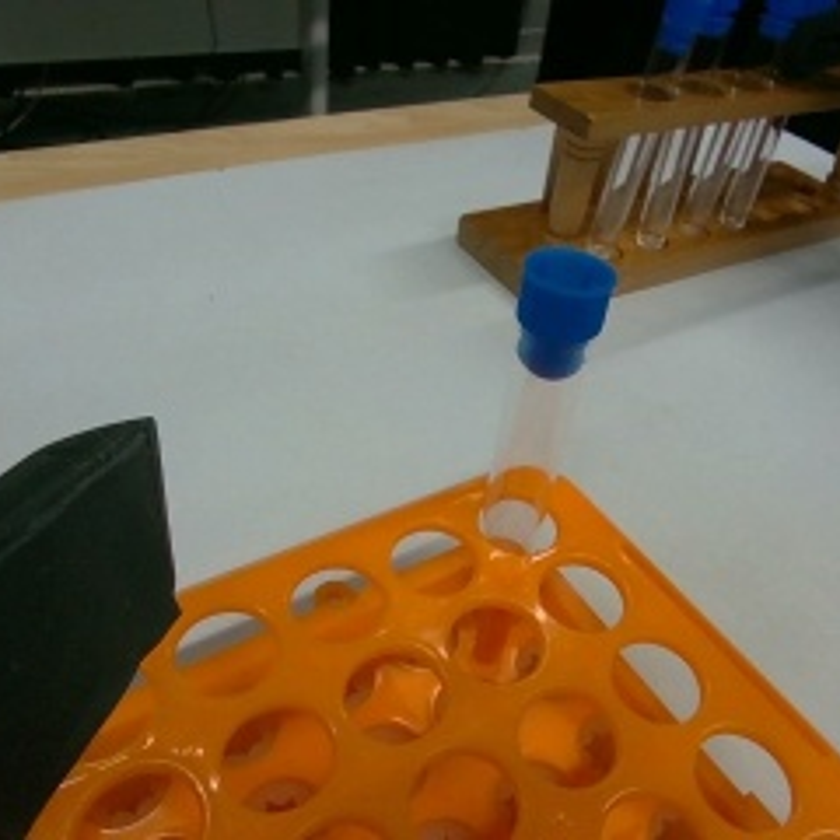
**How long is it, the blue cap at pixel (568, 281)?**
I'd guess 0.02 meters.

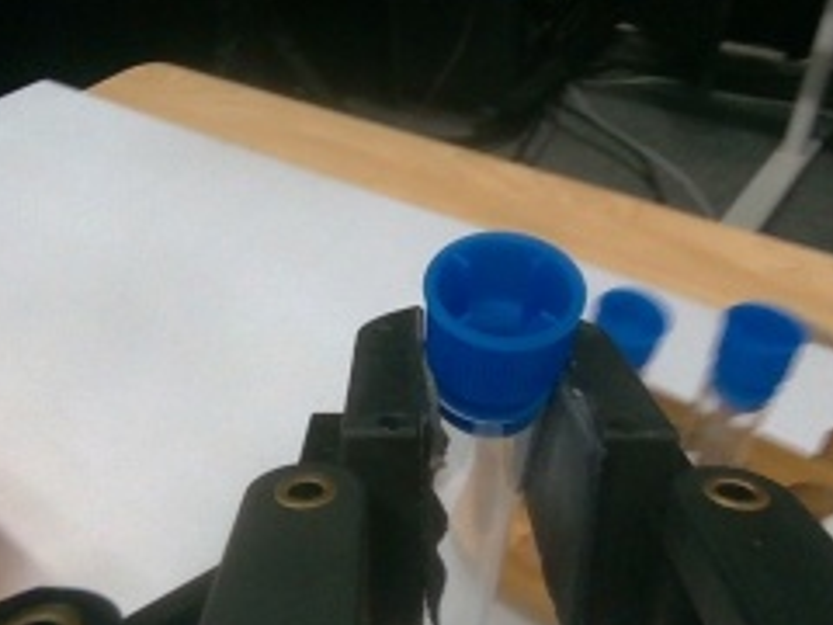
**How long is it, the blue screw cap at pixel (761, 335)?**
I'd guess 0.02 meters.

